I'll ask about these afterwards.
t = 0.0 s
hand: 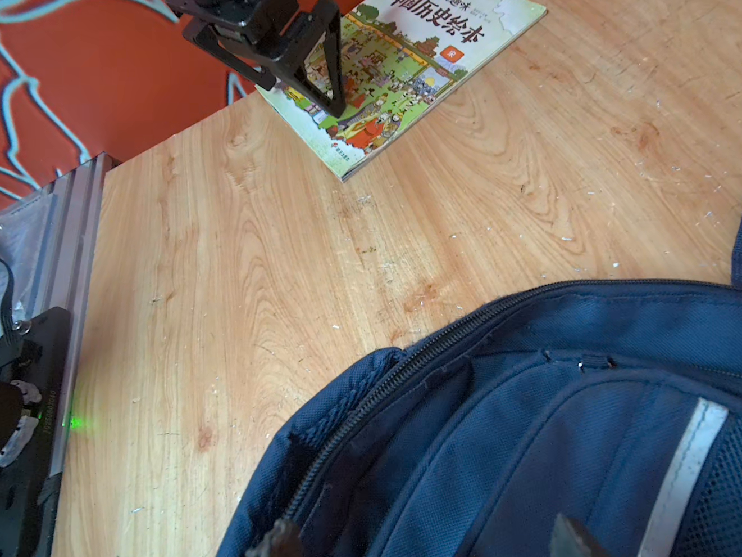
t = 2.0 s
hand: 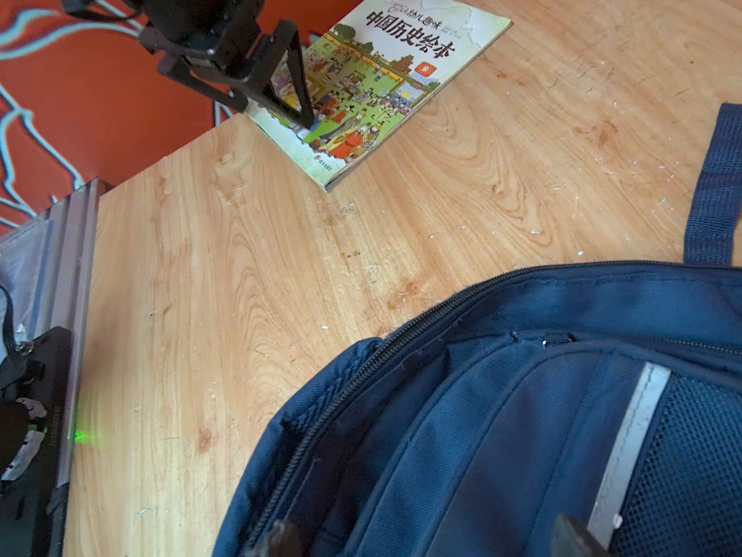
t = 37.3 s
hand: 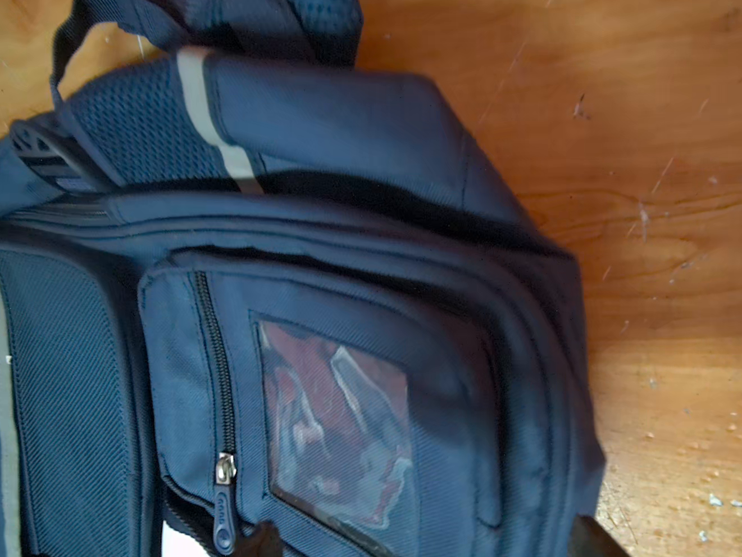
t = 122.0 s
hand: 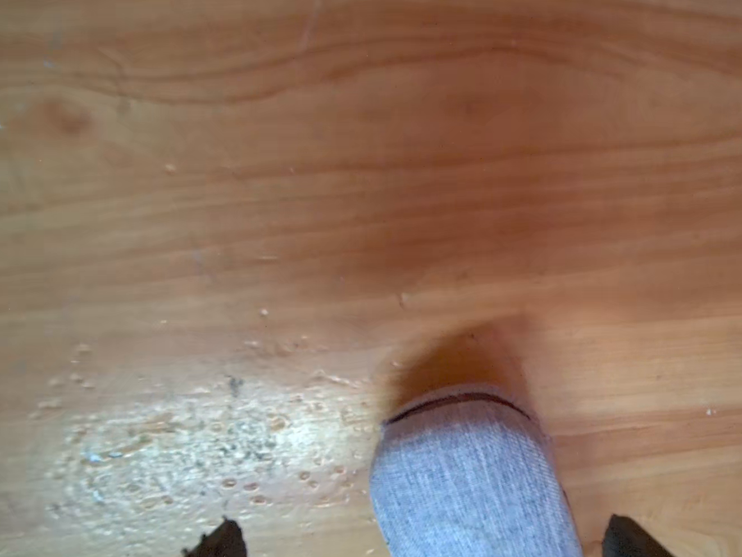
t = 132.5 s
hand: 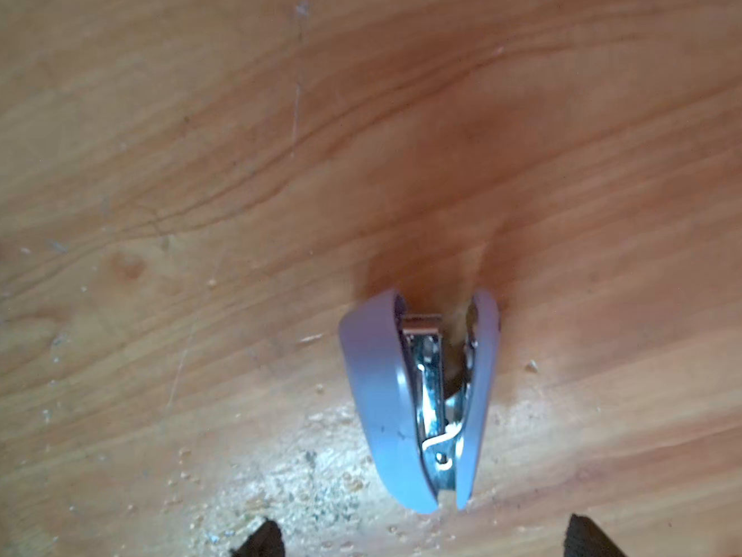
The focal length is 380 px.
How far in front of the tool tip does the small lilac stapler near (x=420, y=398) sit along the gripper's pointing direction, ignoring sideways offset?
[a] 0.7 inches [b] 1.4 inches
a
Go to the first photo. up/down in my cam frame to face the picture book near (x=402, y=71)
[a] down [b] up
b
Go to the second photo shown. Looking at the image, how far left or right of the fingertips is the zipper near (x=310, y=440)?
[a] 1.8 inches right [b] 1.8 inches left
b
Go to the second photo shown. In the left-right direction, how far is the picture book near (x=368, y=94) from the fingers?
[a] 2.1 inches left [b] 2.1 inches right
a
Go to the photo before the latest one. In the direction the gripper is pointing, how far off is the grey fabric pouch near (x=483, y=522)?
0.6 inches.
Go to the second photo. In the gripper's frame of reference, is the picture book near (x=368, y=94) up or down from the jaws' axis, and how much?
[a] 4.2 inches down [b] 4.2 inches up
b
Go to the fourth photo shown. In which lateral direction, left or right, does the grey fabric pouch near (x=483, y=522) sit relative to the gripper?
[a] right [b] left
a
